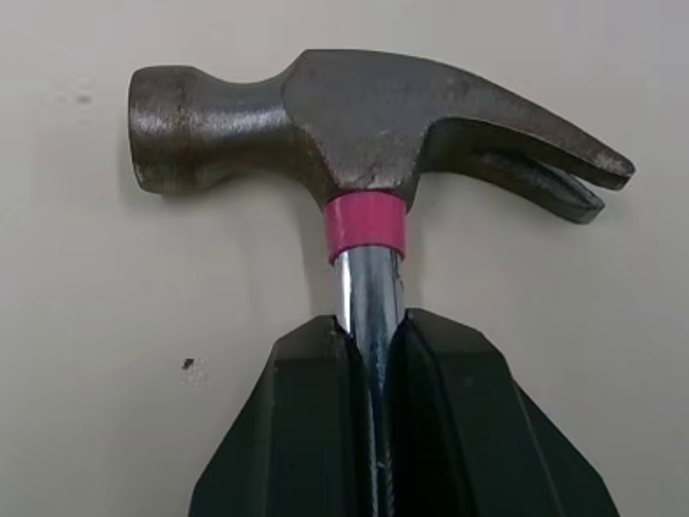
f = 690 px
Distance between the surface at (570, 240) and the surface at (572, 356) please
Answer: 2.0 cm.
the depth at the surface at (572, 356)?
Answer: 10.7 cm.
What's the camera depth reading for the surface at (480, 352)?
Answer: 7.7 cm.
Range to the surface at (589, 236)?
Answer: 11.5 cm.
depth from camera for the surface at (382, 176)
Answer: 9.9 cm.
The surface at (570, 240) — depth?
Answer: 11.4 cm.
